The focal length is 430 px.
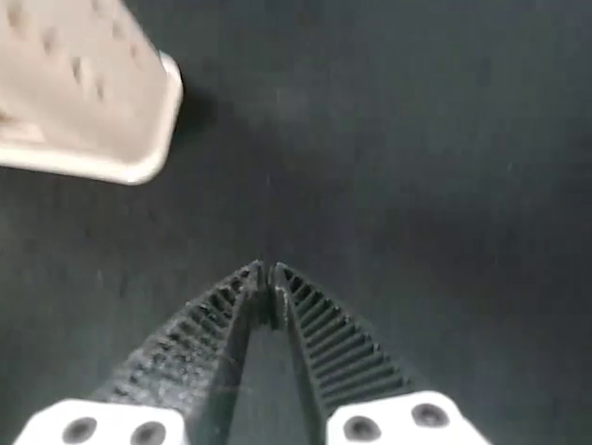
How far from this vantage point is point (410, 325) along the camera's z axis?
204mm

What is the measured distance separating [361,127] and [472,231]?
0.074 meters

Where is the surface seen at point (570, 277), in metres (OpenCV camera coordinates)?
(0.126, 0.025, 0.200)

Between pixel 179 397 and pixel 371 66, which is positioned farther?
pixel 371 66

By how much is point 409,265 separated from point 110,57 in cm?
16.3

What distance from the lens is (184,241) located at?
0.220m

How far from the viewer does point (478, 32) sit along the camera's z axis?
0.222 m

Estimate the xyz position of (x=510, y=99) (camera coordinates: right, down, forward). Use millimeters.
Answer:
(106, -61, 215)

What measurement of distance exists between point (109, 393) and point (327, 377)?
0.043m

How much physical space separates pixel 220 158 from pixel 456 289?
134 mm

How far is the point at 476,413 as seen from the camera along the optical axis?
0.642 ft

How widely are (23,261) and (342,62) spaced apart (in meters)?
0.197

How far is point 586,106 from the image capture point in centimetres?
21.1

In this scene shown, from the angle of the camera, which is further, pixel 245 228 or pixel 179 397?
pixel 245 228

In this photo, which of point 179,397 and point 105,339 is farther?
point 105,339

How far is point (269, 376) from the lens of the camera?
0.205m

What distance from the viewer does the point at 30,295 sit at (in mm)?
220

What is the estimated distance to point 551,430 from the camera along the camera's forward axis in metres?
0.191

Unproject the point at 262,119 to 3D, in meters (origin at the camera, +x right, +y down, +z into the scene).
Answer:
(-0.018, -0.054, 0.226)

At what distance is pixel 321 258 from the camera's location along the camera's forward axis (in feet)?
0.697
